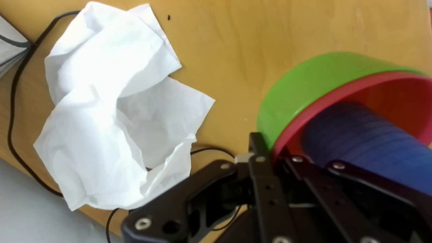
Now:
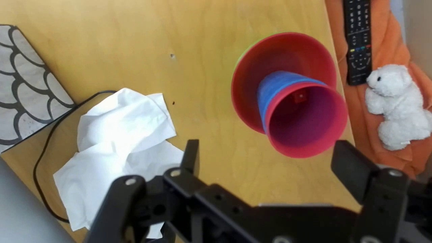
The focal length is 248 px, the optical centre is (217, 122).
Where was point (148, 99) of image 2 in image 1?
[131, 16]
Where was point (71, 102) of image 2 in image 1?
[23, 39]
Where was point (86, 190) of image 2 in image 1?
[75, 157]
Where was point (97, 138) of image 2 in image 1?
[70, 84]
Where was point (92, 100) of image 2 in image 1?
[52, 32]
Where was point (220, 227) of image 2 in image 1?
on the gripper
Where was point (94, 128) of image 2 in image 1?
[66, 72]
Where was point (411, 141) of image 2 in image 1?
out of view
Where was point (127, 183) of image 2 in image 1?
on the gripper
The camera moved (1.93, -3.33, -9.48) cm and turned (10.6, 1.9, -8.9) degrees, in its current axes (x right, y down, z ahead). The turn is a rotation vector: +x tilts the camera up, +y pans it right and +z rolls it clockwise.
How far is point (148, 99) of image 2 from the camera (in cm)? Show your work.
Match in image 1: (131, 16)
Lens distortion: small
With the camera's turn undone = (131, 16) rotated by (-10.6, -1.9, 8.9) degrees = (141, 54)
Parallax in y = 54 - 99 = -45 px
Pixels from centre = 54 - 122 = -68 px
Depth = (focal length · move down - pixels from centre · move ahead) / parallax = (248 · (-3.33) - (-68) · (-9.48)) / (-45) = (-825.84 - 644.64) / (-45) = -1470.48 / (-45) = 32.7 cm
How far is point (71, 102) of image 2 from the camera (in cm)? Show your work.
Match in image 1: (23, 39)
Lens distortion: small
With the camera's turn undone = (23, 39) rotated by (-10.6, -1.9, 8.9) degrees = (32, 58)
Parallax in y = 58 - 102 = -44 px
Pixels from centre = 58 - 122 = -64 px
Depth = (focal length · move down - pixels from centre · move ahead) / parallax = (248 · (-3.33) - (-64) · (-9.48)) / (-44) = (-825.84 - 606.72) / (-44) = -1432.56 / (-44) = 32.6 cm
